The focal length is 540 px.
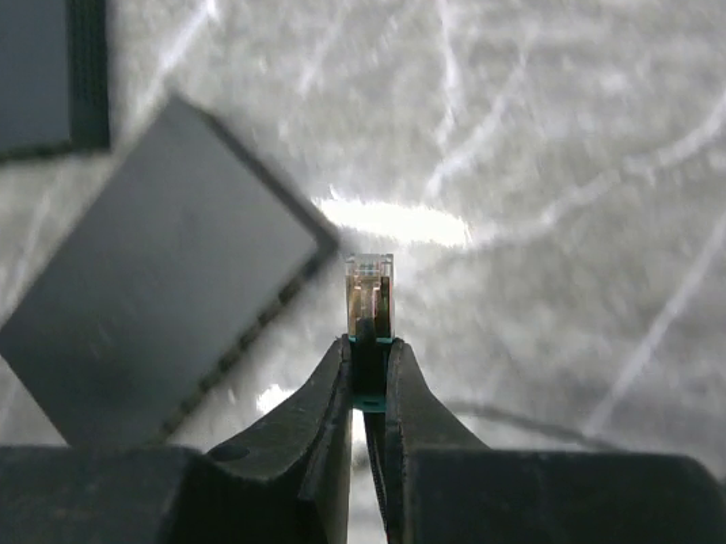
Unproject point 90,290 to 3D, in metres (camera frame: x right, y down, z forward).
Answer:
(-0.127, 0.009, 0.255)

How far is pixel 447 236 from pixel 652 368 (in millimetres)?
96

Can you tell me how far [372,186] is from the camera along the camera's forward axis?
237mm

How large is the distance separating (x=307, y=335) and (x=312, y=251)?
0.047 metres

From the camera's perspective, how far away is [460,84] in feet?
0.739

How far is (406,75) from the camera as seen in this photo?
0.765 ft

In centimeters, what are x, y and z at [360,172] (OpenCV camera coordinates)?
(-0.1, -4.4, 23.9)

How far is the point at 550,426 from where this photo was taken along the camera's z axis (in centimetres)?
21.0

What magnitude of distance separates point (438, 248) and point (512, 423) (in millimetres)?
79

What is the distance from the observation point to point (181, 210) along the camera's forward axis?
0.785 ft

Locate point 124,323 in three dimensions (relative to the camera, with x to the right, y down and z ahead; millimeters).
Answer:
(-109, 24, 249)

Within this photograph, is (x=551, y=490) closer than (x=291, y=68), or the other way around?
(x=551, y=490)

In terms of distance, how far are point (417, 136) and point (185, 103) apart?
103 mm

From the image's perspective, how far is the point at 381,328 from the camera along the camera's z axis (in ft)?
0.445

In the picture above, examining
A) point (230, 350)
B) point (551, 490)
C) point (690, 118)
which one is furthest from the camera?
point (230, 350)

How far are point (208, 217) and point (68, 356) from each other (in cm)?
10.1

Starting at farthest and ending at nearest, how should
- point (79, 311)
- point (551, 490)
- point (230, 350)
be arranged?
point (79, 311), point (230, 350), point (551, 490)

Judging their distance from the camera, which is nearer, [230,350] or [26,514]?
[26,514]

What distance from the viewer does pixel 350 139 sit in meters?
0.241

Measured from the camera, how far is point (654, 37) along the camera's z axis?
0.660ft

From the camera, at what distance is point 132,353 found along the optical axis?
248 mm

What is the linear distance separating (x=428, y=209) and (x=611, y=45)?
0.096 metres

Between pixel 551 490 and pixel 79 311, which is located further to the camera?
pixel 79 311
